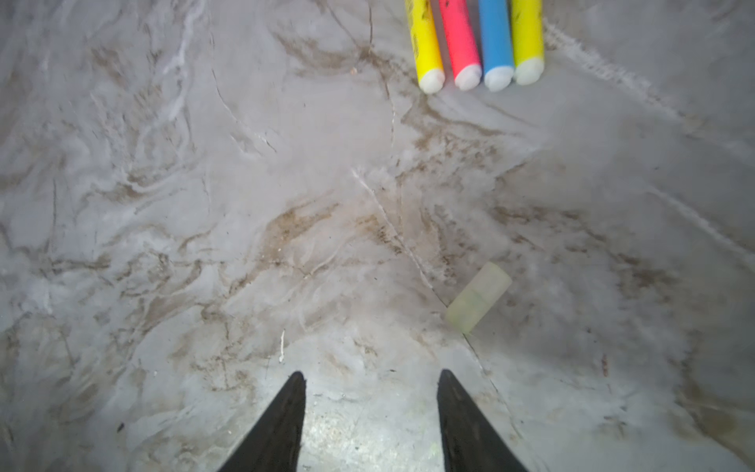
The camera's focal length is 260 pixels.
Input: Estimate the actual length of the translucent pen cap. Measure in cm.
Output: 4.0 cm
Input: What's the distance from my viewpoint to the translucent pen cap? Measure in cm.
Output: 14.6 cm
